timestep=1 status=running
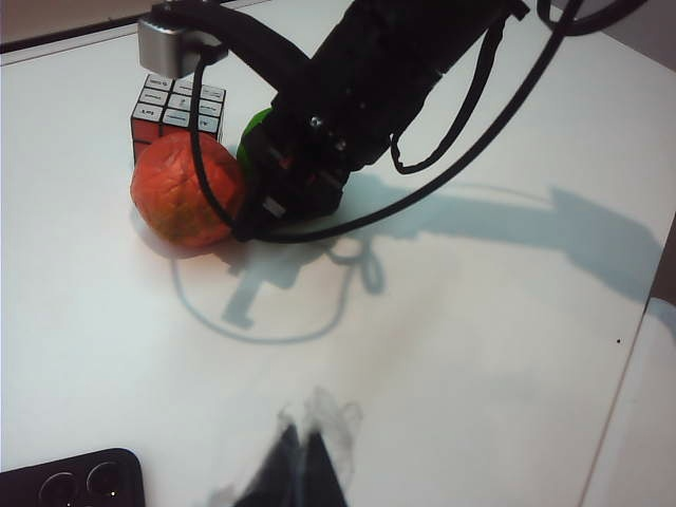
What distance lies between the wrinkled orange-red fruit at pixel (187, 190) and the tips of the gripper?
I'd put it at 227 millimetres.
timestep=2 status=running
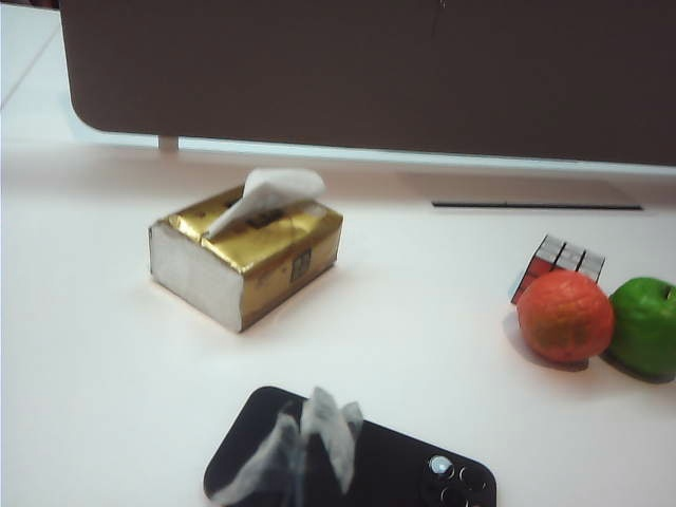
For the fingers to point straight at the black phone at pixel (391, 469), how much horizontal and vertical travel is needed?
Needs 34 millimetres right and 169 millimetres down to point at the black phone at pixel (391, 469).
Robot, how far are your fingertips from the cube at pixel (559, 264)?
Estimated at 393 millimetres.
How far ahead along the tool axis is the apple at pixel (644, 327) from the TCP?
That'd be 246 millimetres.
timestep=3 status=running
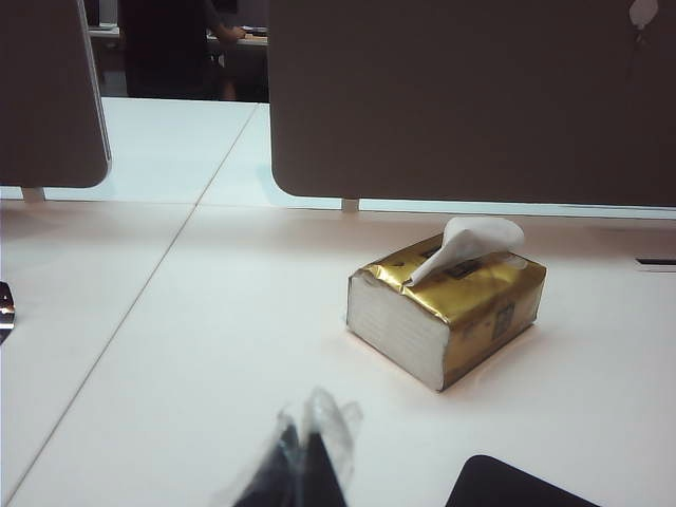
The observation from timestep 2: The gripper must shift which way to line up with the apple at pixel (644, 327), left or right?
From what I can see, right.
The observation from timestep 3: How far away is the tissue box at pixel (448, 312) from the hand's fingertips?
245 millimetres, roughly.
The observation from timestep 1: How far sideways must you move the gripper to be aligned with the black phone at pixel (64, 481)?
My estimate is 123 millimetres left.
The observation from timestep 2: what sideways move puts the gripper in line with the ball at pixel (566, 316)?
Roughly 176 millimetres right.
